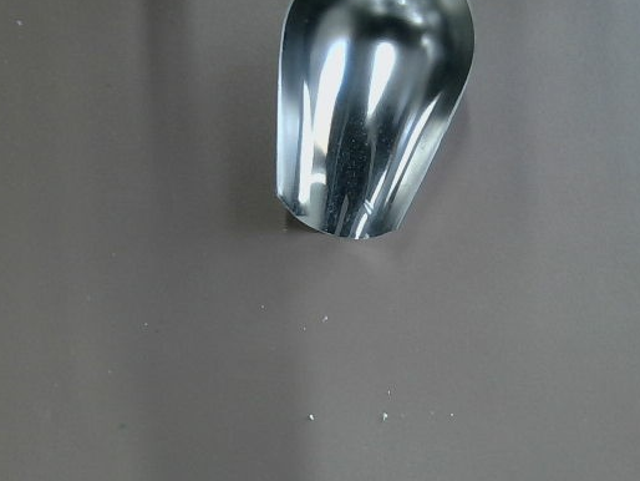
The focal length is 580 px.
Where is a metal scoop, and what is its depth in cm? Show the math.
Position in the image: (379, 31)
Endpoints: (279, 77), (458, 103)
Apparent span = √((458 − 279)² + (103 − 77)²) = 181 px
Actual span ≈ 9.2 cm
Distance = focal length × actual span / apparent span = 580 × 9.2 / 181 = 29.5 cm
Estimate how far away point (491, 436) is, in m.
0.32
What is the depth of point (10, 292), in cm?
32.8
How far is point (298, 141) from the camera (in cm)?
30.1
